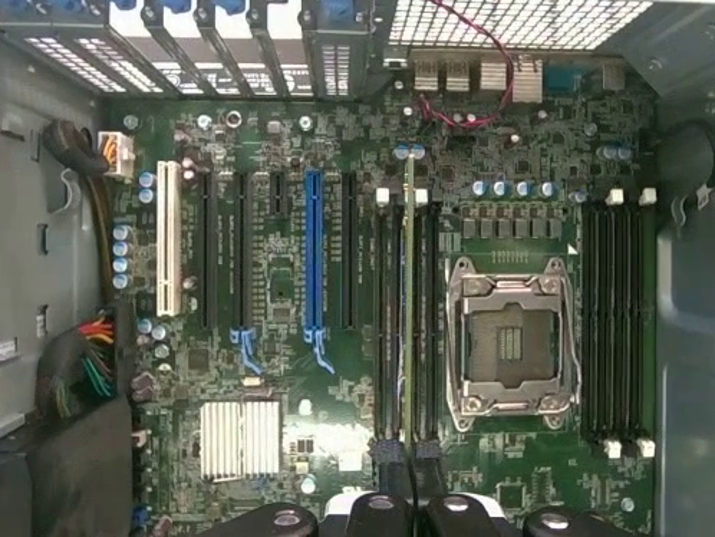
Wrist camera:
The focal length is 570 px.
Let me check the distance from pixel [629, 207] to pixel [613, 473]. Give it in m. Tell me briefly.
Approximately 0.163 meters.

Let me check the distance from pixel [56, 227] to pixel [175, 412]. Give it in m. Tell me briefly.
Approximately 0.124 meters.

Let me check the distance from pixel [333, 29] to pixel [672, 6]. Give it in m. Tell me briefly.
Approximately 0.132 meters.

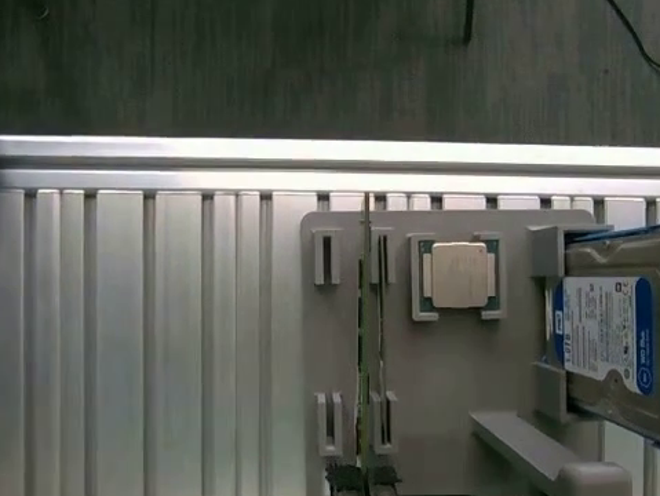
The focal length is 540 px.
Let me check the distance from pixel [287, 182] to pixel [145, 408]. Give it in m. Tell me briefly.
Approximately 0.183 meters.

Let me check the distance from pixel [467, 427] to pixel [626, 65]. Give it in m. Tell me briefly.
Approximately 1.249 meters.

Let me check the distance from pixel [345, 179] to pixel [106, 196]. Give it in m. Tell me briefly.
Approximately 0.163 meters.

